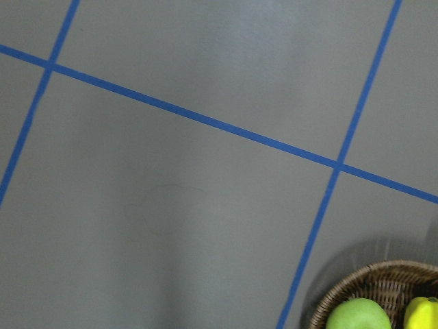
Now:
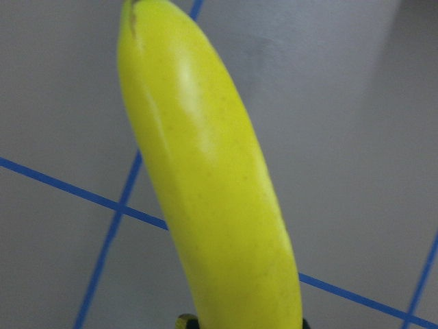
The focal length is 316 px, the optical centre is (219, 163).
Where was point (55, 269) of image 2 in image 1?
out of view
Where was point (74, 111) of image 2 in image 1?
out of view
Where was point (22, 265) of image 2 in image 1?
out of view
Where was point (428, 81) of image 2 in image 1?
out of view
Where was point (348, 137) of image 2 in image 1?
out of view
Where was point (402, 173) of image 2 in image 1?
[301, 18]
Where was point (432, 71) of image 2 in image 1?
out of view
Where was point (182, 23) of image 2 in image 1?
out of view
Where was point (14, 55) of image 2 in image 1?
out of view
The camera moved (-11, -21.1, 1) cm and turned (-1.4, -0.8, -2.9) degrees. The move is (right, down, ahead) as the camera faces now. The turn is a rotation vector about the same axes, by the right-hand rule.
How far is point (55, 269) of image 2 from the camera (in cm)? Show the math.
In image 1: out of view, so can't triangulate
Estimated depth ≈ 39.1 cm
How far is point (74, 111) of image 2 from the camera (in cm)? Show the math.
In image 1: out of view, so can't triangulate
Estimated depth ≈ 38.4 cm
